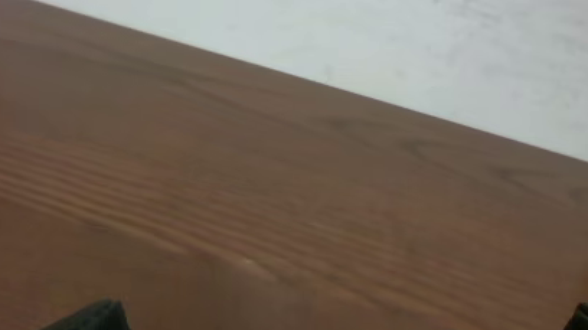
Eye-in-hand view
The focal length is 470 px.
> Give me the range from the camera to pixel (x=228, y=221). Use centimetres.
37.2cm.
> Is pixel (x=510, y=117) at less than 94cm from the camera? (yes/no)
Yes.
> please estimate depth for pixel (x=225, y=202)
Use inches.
15.4in.
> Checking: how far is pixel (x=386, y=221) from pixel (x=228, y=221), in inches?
5.4in.
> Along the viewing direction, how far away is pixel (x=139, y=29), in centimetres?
65.5cm.
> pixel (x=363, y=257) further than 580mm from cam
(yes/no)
No.
